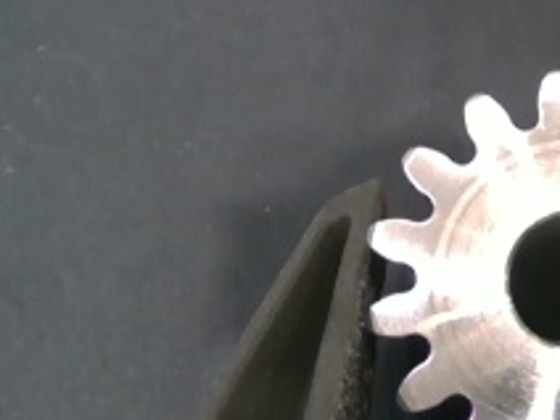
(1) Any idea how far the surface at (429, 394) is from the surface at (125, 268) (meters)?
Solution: 0.071 m
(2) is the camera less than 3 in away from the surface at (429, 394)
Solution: No
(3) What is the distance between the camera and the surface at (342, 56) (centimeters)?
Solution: 14.8 cm
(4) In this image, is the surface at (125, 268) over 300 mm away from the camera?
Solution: No
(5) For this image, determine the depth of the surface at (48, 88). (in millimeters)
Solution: 154 mm
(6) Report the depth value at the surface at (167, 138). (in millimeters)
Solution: 152 mm
